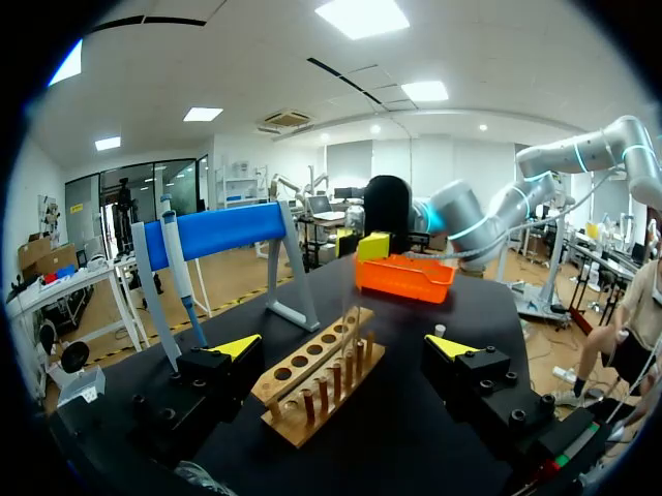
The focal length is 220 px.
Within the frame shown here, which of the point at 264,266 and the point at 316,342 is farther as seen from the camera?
the point at 264,266

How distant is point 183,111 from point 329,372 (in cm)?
398.1

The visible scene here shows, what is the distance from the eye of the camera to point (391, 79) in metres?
2.098

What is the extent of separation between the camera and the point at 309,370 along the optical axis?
9.67 inches

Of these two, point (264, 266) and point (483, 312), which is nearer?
point (483, 312)

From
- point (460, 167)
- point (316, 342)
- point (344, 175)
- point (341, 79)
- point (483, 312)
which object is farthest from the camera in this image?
point (344, 175)

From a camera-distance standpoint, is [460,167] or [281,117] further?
[460,167]

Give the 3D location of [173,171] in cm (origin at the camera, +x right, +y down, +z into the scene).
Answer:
(-427.5, -223.0, 400.4)

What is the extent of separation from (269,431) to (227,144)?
5278 millimetres

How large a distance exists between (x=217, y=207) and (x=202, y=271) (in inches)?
75.38

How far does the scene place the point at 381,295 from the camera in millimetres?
614

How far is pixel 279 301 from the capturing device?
58.0cm

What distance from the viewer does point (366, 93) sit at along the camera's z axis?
262.4cm

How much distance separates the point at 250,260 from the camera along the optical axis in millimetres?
3349

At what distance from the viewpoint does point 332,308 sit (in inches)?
21.69

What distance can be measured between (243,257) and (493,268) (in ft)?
13.420

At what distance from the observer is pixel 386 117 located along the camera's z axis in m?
3.403

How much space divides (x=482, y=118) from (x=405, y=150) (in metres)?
2.347

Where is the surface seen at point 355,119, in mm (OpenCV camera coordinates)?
(258, -2753, 3697)

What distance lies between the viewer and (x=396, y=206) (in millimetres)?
299

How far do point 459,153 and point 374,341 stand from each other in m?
5.189

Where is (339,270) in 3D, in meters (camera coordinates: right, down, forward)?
(-0.009, 0.041, 0.802)

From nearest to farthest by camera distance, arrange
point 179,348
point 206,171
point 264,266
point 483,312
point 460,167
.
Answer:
1. point 179,348
2. point 483,312
3. point 264,266
4. point 460,167
5. point 206,171
